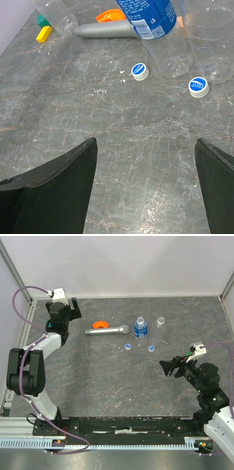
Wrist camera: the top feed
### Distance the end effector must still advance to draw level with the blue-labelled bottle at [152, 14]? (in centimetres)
17.5 cm

